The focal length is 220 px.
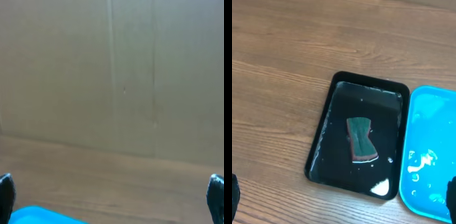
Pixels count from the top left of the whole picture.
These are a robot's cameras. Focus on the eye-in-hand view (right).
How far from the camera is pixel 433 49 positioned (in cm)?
61.9

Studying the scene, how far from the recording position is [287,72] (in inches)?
22.29

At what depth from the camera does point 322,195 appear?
1.423ft

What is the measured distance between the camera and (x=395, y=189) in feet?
1.406

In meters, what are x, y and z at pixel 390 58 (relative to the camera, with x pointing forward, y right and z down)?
(0.600, 0.130, -0.150)

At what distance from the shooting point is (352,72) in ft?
1.697

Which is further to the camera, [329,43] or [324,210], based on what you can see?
[329,43]

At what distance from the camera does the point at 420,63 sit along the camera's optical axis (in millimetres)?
595

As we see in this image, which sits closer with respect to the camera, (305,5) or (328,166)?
(328,166)

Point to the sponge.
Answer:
(360, 140)

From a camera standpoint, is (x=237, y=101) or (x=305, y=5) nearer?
(x=237, y=101)

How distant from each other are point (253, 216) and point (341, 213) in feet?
0.558

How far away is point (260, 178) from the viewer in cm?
44.5

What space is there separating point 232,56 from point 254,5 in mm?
212

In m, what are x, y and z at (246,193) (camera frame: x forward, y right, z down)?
(0.432, -0.195, 0.163)

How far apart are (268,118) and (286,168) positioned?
13.0 cm

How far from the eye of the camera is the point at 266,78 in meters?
0.555

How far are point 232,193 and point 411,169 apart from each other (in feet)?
1.391
